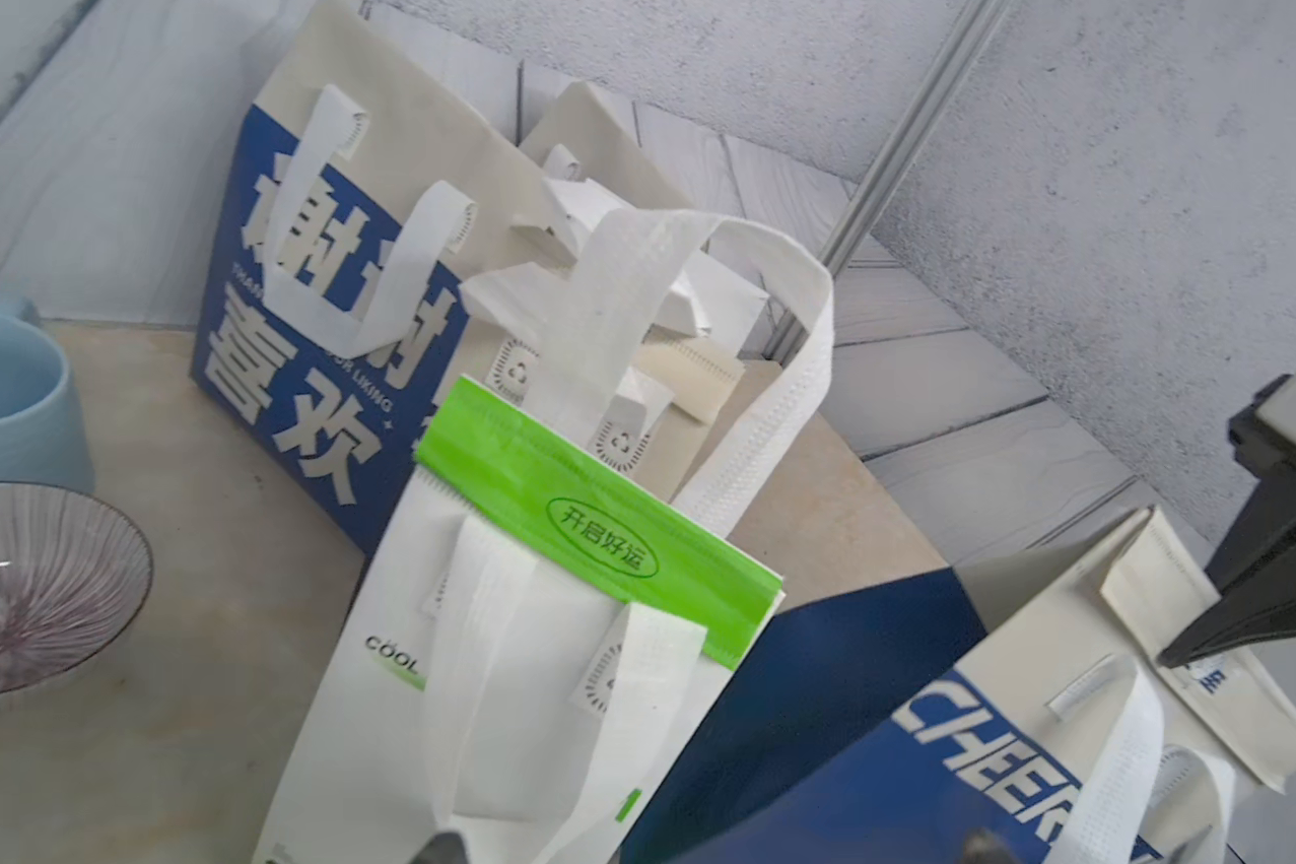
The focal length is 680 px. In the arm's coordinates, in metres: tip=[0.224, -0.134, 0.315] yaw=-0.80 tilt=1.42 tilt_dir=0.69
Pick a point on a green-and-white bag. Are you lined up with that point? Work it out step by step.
Green-and-white bag: pixel (519, 663)
Spot straight below the gripper: below the image
Gap right in the image ≈ -0.013 m
Gap up in the image ≈ 0.087 m
Image right, in the arm's axes = (cos(yaw), sin(yaw)) = (cos(-0.80), sin(-0.80)) = (0.697, -0.717)
Image up, in the arm's axes = (-sin(yaw), cos(yaw)) = (0.717, 0.697)
Move = gap right · image right + gap up · image up = -0.013 · (0.697, -0.717) + 0.087 · (0.717, 0.697) = (0.053, 0.070) m
Target = tip + move = (0.224, -0.134) + (0.053, 0.070) = (0.277, -0.064) m
Length of the move = √(0.053² + 0.070²) = 0.088 m
Lined up (within 0.02 m)? 0.088 ≥ 0.02, so no
